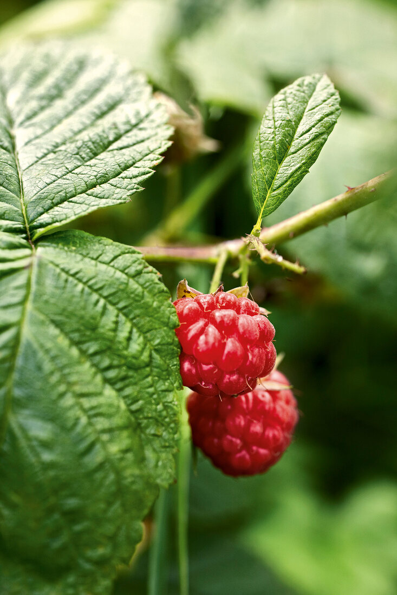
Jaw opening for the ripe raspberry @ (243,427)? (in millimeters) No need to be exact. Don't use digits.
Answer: Nineteen millimetres
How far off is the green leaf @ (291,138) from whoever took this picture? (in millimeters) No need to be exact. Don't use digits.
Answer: One hundred eleven millimetres
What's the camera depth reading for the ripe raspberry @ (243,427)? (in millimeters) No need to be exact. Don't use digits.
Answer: One hundred twenty-five millimetres
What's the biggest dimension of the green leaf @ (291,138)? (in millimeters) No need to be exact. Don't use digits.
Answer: Twenty-five millimetres
